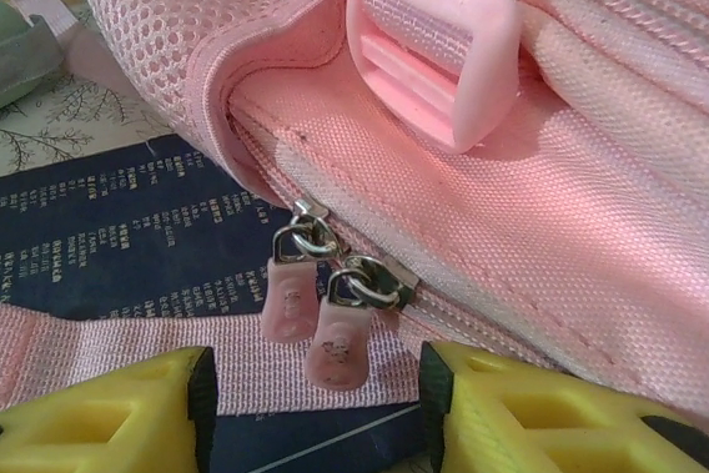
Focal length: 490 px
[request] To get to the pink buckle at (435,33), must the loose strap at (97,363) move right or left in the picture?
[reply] Right
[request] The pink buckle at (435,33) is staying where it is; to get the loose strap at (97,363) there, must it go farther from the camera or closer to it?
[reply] Closer
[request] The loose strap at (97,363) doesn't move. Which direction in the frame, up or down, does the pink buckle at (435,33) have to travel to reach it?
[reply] Down
